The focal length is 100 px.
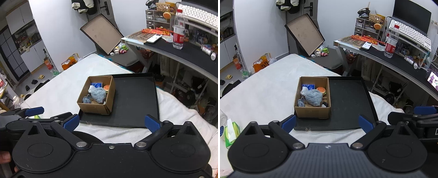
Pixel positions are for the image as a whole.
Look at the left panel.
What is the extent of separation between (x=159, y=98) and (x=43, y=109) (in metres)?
0.509

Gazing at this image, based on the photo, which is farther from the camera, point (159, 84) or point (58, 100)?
point (159, 84)

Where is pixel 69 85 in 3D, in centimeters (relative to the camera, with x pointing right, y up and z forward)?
(-33.0, 3.9, 74.7)

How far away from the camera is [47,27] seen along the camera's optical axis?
118.0 centimetres

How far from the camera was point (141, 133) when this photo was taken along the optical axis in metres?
0.403

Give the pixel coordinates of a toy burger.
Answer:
(106, 87)

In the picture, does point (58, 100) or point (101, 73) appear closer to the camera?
point (58, 100)

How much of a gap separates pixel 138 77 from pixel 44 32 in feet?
5.384

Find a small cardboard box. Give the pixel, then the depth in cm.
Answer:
(94, 108), 46.8 cm

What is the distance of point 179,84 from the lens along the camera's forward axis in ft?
2.453

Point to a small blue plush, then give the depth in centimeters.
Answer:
(86, 100), 53.0 centimeters

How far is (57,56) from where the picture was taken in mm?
1564

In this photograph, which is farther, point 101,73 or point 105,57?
point 105,57

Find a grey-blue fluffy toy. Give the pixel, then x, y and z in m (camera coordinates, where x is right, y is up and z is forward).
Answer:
(98, 94), at (-0.065, -0.021, 0.519)

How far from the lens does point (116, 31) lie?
1041mm

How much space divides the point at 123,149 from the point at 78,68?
3.016 feet

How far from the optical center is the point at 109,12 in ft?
3.501

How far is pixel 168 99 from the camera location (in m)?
0.471

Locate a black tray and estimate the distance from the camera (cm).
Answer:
(136,101), 52.5 cm

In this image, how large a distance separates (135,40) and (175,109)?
448 millimetres

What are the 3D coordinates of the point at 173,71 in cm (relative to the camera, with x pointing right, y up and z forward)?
(51.4, 15.8, 72.6)

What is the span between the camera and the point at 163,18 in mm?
534
